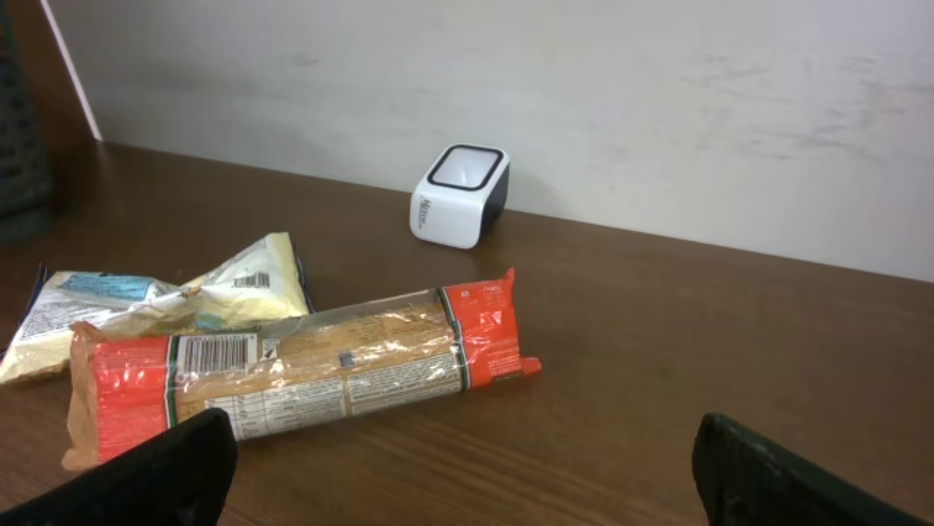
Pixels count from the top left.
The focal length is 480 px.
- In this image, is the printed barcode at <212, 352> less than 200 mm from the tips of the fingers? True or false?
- False
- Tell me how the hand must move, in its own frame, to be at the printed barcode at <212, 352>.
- Left by 153 mm, down by 98 mm and forward by 164 mm
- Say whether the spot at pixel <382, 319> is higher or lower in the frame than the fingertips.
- Higher
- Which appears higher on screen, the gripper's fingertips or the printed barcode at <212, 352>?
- The printed barcode at <212, 352>
